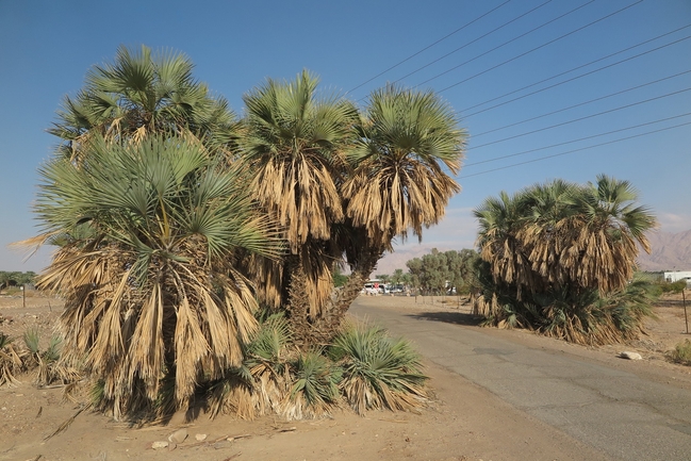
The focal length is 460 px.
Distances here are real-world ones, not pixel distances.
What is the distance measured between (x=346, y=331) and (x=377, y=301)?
30933 mm

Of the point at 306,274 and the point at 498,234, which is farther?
the point at 498,234

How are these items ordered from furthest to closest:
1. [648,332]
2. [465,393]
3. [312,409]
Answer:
1. [648,332]
2. [465,393]
3. [312,409]

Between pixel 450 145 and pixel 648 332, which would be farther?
pixel 648 332

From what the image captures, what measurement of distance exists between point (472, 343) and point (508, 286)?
17.6 ft

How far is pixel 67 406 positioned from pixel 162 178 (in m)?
5.51

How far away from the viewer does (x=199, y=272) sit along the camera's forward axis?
21.0 feet

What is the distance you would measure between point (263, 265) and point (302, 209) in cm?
169

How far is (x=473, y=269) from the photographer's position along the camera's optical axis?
781 inches

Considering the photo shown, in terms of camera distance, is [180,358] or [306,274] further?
[306,274]

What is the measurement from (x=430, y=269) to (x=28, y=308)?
4552 cm

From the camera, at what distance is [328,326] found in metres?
8.52

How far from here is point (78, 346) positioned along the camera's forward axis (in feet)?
21.6

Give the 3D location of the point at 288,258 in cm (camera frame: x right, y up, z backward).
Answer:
(-108, -52, -875)

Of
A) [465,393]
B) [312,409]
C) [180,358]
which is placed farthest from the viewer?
[465,393]

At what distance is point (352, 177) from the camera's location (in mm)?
8148

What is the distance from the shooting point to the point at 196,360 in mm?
5832

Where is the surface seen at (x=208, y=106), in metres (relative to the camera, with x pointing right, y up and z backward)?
(-2.72, 2.45, -9.21)

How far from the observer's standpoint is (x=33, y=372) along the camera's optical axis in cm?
1083

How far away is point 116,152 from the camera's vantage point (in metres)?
6.03

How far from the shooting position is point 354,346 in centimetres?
781

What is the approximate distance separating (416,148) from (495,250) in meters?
11.4

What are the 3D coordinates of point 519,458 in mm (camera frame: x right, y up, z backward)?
(2099, -2756, -5621)
